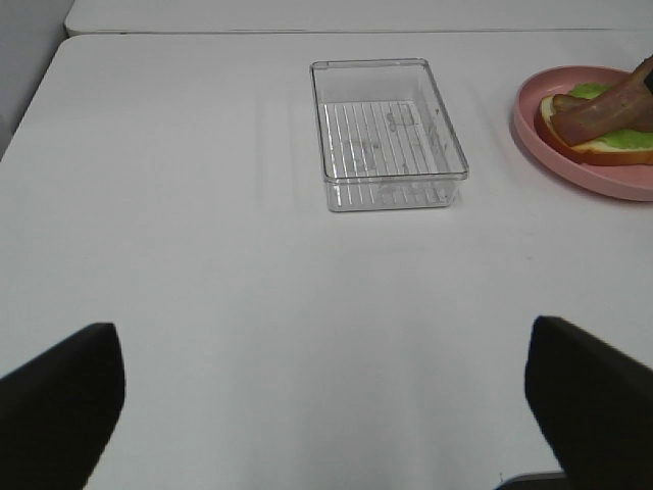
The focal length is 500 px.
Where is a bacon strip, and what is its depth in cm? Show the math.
Location: (610, 111)
Edge pixels: (603, 93), (624, 127)
Apparent size = √((624 - 603)² + (127 - 93)²) = 40 px
Physical size ≈ 4.1 cm
Distance = focal length · physical size / apparent size = 500 · 4.1 / 40 = 51.2 cm
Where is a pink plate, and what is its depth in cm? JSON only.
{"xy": [624, 183], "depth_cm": 48.2}
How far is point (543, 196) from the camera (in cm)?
50.5
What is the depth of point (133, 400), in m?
0.360
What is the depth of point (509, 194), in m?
0.506
